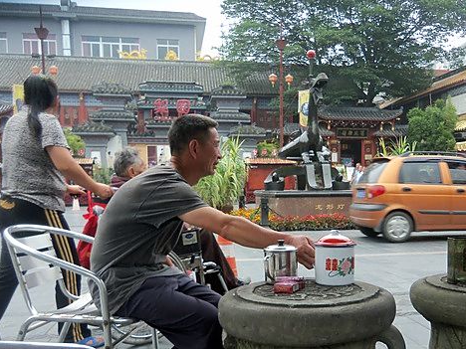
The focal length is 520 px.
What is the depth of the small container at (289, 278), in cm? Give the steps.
Edges: (276, 277), (304, 285)
True size: about 8.2 cm
Size in pixels = sqrt((304 - 276)^2 + (285 - 277)^2) = 29 px
Depth = focal length * true size / size in pixels = 520 * 8.2 / 29 = 147.0 cm
